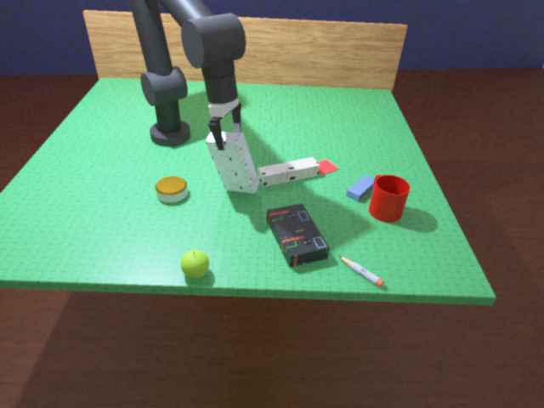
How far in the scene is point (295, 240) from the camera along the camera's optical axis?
0.944 meters

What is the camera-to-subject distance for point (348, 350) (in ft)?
5.710

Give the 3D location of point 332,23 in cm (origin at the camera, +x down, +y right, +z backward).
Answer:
(-69.5, 23.4, -156.7)

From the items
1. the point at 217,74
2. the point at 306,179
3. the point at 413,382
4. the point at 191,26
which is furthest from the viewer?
the point at 413,382

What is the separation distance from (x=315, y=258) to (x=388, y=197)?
0.815 feet

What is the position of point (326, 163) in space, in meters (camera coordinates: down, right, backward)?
(-0.125, 0.170, -1.263)

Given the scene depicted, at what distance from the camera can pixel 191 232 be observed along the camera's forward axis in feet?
3.297

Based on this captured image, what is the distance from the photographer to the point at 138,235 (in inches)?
39.01

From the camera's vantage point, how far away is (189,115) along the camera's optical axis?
148.4cm

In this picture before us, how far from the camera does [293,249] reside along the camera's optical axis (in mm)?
920

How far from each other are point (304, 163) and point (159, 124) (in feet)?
1.586

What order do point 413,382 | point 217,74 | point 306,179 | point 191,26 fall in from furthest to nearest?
1. point 413,382
2. point 306,179
3. point 217,74
4. point 191,26

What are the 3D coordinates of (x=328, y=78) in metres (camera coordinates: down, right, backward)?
(-0.525, 0.237, -1.705)

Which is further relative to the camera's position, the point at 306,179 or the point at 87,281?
the point at 306,179

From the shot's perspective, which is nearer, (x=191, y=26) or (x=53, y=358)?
(x=191, y=26)

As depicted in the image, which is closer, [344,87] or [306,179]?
[306,179]

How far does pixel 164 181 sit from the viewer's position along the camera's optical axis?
1105mm

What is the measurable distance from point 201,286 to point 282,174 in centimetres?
42.5

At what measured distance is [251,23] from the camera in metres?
1.571

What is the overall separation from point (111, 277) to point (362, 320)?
4.239 ft

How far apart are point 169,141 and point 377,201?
67.5cm

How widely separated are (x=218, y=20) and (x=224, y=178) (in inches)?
15.45

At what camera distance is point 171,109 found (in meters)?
1.259
